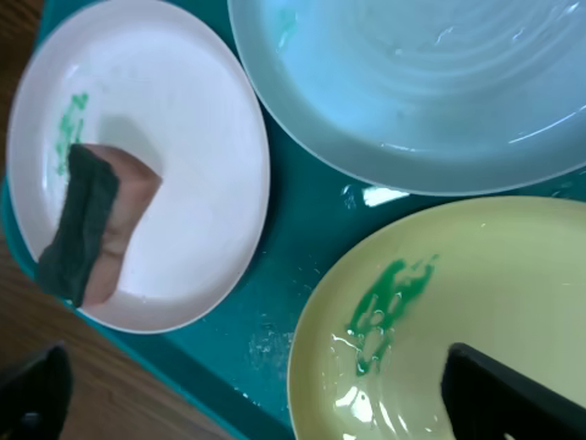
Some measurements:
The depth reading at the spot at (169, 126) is 0.221 m.
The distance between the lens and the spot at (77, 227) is 0.216 m.
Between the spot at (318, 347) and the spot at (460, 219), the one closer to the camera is the spot at (460, 219).
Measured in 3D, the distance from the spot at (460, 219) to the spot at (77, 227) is 0.199 m.
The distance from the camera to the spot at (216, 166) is 0.212 m.
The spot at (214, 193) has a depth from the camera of 0.214 m.
